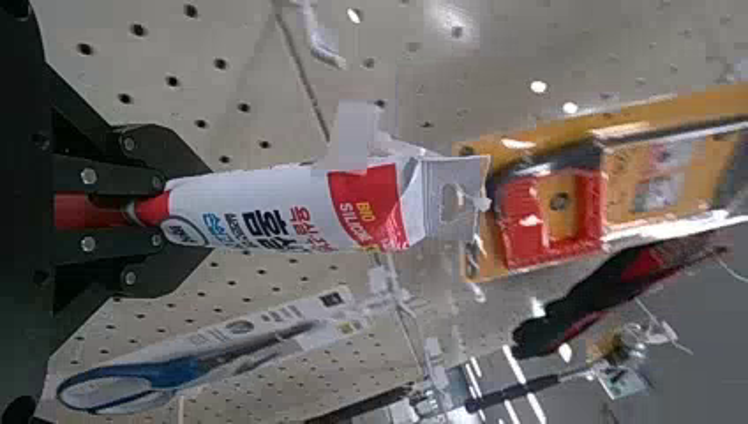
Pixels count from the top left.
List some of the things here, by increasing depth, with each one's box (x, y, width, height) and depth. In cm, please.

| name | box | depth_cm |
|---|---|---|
| metal pegboard hook | [288, 0, 60, 71] | 22.2 |
| yellow red packaged tool | [455, 85, 293, 198] | 25.4 |
| blue handled scissors | [56, 322, 263, 93] | 25.5 |
| red black tool | [512, 231, 215, 128] | 38.1 |

